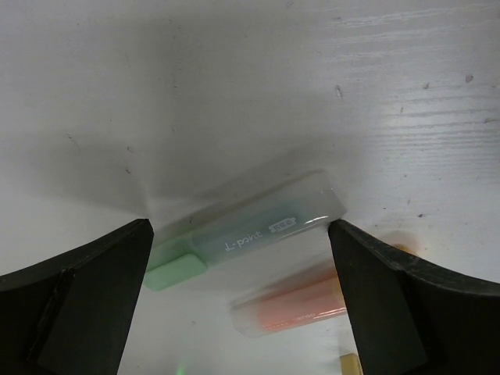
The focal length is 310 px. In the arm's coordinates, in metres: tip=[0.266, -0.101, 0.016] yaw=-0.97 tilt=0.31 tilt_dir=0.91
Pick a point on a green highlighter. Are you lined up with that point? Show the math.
Green highlighter: at (298, 206)
Where the gripper would land: (240, 225)
Gap right in the picture ≈ 0.027 m
Gap up in the picture ≈ 0.013 m
Picture right, in the arm's axes = (cos(yaw), sin(yaw)) = (cos(-0.97), sin(-0.97)) = (0.565, -0.825)
Picture up, in the arm's axes = (-sin(yaw), cos(yaw)) = (0.825, 0.565)
Move = gap right * picture right + gap up * picture up = 0.027 * (0.565, -0.825) + 0.013 * (0.825, 0.565) = (0.026, -0.015) m
Target = tip + move = (0.266, -0.101) + (0.026, -0.015) = (0.292, -0.116) m
Length of the move = sqrt(0.026^2 + (-0.015)^2) = 0.030 m
Lined up (within 0.02 m)? 0.030 >= 0.02, so no
